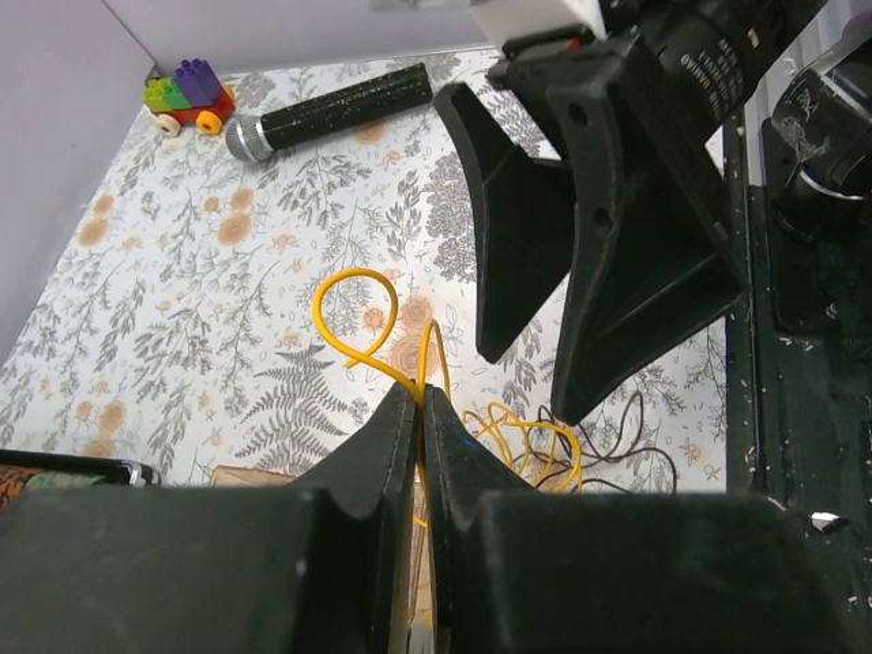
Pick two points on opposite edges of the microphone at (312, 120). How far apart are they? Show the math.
Actual size: about 22.6 cm
Edge pixels: (226, 145), (429, 87)
Size in the image = sqrt((429 - 226)^2 + (145 - 87)^2) = 211 px
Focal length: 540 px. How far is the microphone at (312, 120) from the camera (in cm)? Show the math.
Depth = focal length * actual size / size in the image = 540 * 22.6 / 211 = 57.8 cm
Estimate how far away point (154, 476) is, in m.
0.448
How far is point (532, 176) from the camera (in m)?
0.234
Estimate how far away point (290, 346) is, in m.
0.486
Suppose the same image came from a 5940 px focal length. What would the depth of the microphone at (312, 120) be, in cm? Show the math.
Depth = focal length * actual size / size in the image = 5940 * 22.6 / 211 = 636.2 cm
